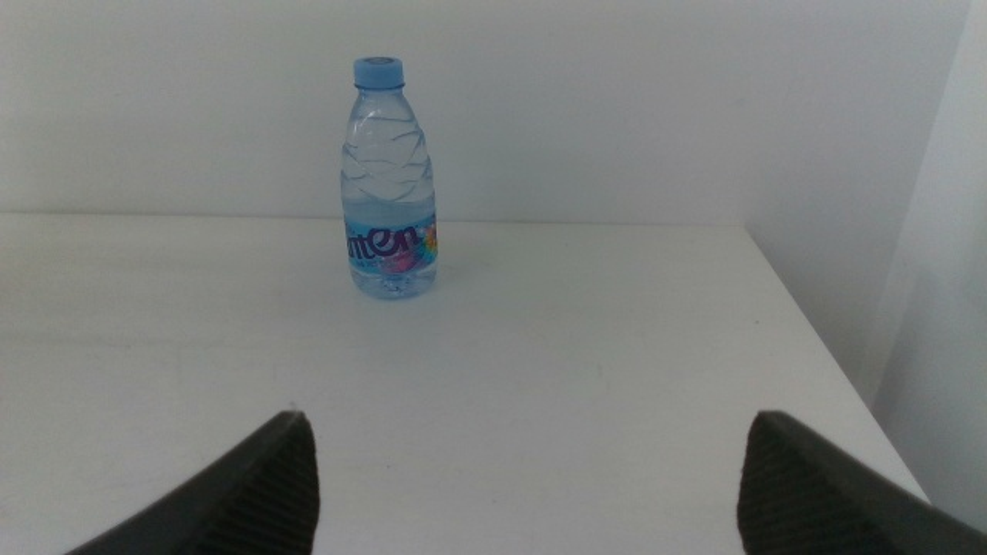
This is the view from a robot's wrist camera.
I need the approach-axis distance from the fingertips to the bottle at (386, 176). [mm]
371 millimetres

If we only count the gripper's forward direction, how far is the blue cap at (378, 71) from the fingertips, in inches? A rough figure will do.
15 inches

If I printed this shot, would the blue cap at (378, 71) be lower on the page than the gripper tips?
nope

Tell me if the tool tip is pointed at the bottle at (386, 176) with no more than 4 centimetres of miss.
nope

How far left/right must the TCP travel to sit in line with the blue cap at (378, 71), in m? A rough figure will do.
left by 0.08 metres

